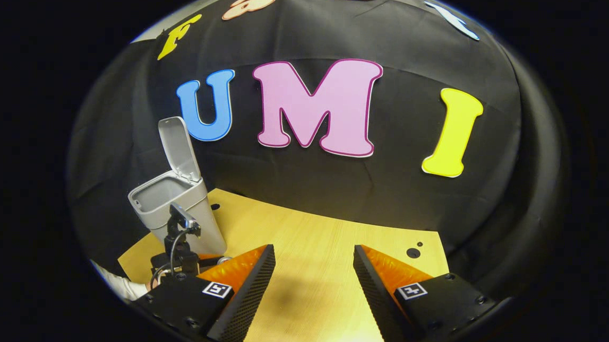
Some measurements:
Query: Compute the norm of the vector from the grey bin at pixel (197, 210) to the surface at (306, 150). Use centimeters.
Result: 37.2 cm
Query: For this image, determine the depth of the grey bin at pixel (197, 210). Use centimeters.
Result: 37.8 cm
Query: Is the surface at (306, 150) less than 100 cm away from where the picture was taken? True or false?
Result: true
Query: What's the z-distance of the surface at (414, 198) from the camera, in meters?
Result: 0.463 m
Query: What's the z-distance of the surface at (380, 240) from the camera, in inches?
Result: 20.6 in
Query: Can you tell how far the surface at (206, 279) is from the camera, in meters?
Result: 0.072 m
